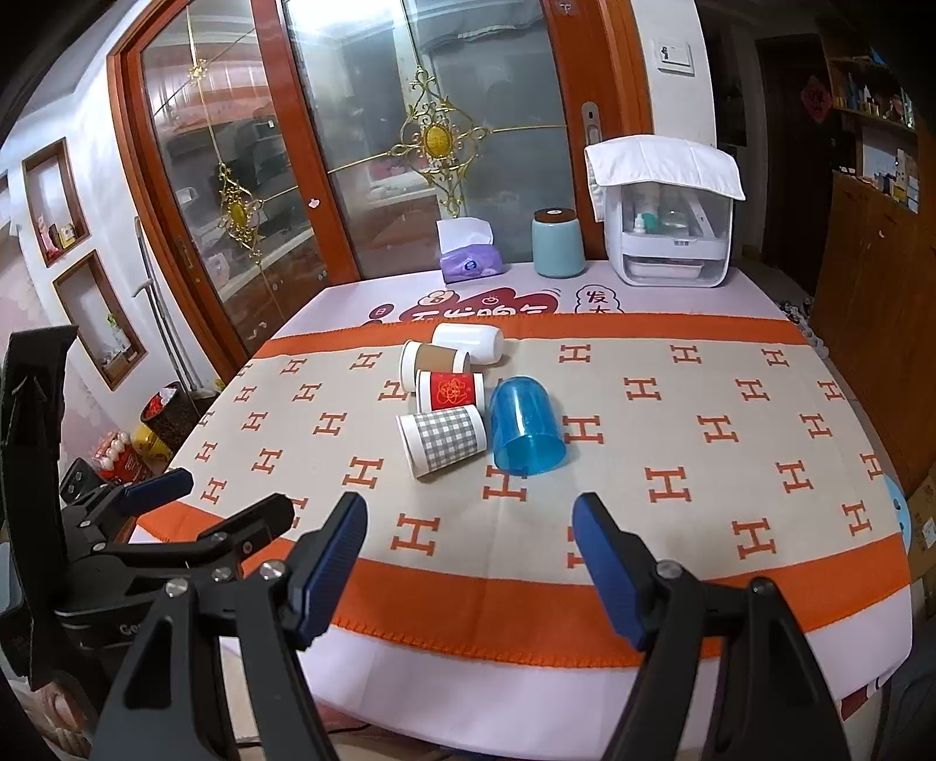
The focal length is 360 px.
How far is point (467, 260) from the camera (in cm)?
75.0
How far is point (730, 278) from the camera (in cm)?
62.0
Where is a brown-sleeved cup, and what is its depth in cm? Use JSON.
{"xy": [434, 357], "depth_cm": 46.5}
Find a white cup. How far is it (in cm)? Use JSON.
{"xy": [468, 342], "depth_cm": 49.4}
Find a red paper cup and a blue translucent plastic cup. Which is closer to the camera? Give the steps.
Red paper cup: at (449, 388), depth ~ 41.4 cm
Blue translucent plastic cup: at (526, 431), depth ~ 34.1 cm
Compare the depths: 34.1 < 41.4
Answer: blue translucent plastic cup
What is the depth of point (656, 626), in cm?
6.2
